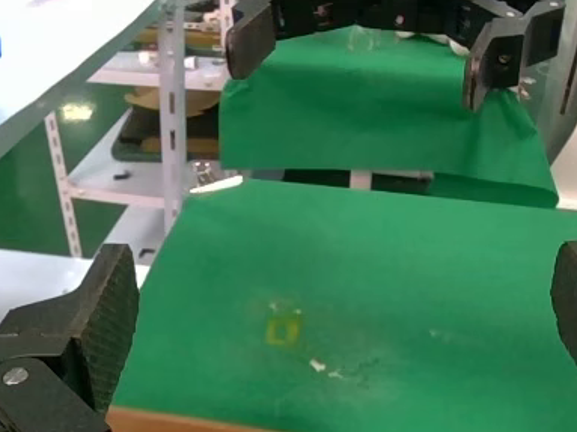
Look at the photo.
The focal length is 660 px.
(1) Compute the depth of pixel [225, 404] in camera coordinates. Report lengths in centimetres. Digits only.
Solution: 61.9
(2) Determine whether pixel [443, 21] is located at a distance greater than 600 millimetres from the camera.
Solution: no
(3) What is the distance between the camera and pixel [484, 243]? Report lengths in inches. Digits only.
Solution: 34.1
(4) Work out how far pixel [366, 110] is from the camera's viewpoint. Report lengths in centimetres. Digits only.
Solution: 157.6
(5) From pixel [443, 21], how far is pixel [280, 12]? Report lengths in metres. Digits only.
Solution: 0.084
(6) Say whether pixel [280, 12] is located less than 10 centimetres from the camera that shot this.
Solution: no
